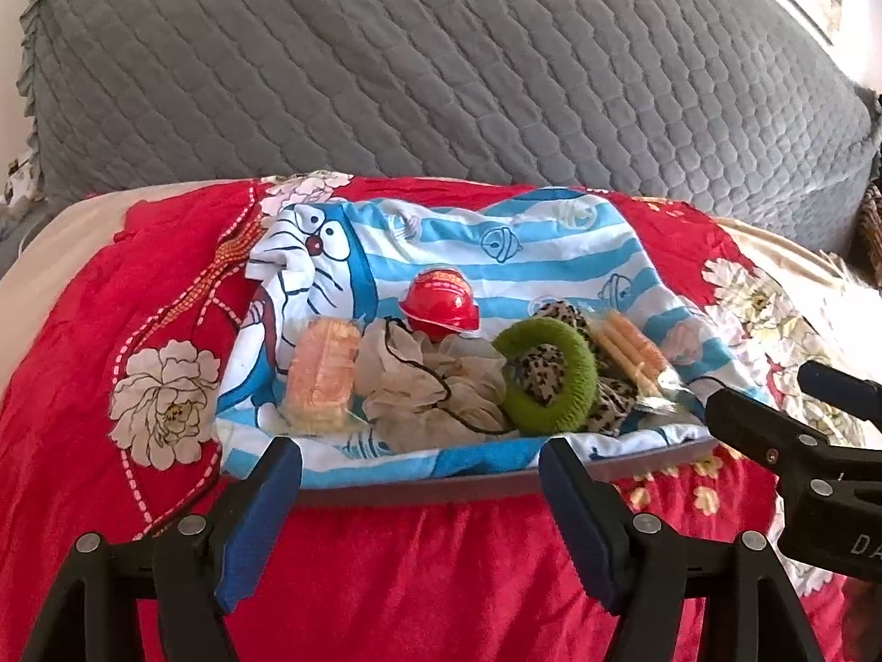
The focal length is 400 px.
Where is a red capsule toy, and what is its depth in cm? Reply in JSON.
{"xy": [440, 303], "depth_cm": 24.5}
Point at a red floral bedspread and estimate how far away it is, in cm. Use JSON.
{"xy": [398, 605], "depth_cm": 16.0}
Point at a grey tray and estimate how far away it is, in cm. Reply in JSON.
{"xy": [398, 496], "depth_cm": 18.4}
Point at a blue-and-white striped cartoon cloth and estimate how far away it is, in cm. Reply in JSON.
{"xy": [494, 258], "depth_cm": 33.5}
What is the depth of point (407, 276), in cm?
32.6
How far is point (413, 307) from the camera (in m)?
0.25
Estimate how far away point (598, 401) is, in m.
0.20
